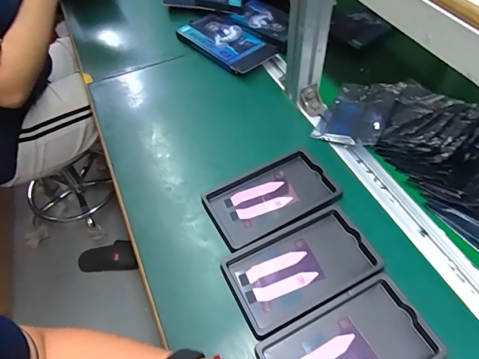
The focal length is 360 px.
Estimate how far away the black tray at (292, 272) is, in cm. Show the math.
Edges: (237, 303), (359, 231)
Actual span ≈ 15.7 cm
Span in the image = √((359 − 237)² + (303 − 231)²) = 142 px
Distance from the camera = focal length × actual span / span in the image = 360 × 15.7 / 142 = 39.8 cm
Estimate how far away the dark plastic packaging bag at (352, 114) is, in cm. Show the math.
Edges: (310, 135), (393, 94)
Actual span ≈ 14.2 cm
Span in the image = √((393 − 310)² + (135 − 94)²) = 93 px
Distance from the camera = focal length × actual span / span in the image = 360 × 14.2 / 93 = 55.0 cm
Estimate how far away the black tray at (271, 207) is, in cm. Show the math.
Edges: (214, 224), (323, 170)
Actual span ≈ 15.6 cm
Span in the image = √((323 − 214)² + (224 − 170)²) = 122 px
Distance from the camera = focal length × actual span / span in the image = 360 × 15.6 / 122 = 46.0 cm
